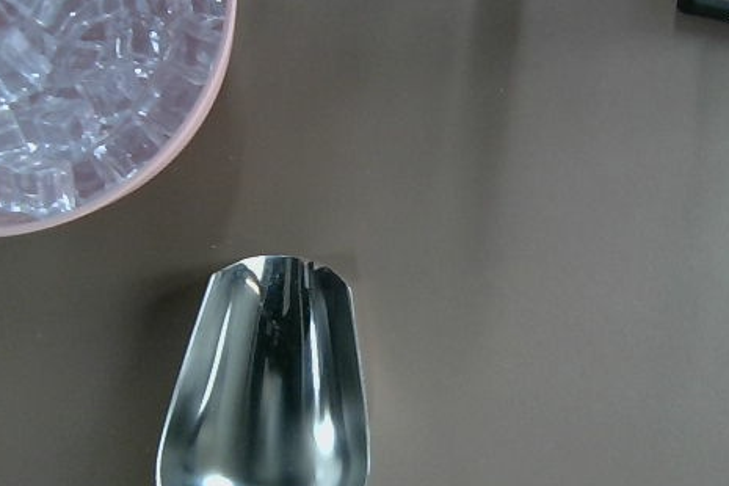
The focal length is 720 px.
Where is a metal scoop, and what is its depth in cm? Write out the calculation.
Pixel: (262, 463)
Edges: (163, 427), (366, 427)
Apparent size = 366 - 163 = 203 px
Real size: about 9.4 cm
Depth = focal length * real size / apparent size = 720 * 9.4 / 203 = 33.3 cm
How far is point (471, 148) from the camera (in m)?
0.380
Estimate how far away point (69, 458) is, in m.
0.364
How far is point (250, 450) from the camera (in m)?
0.341
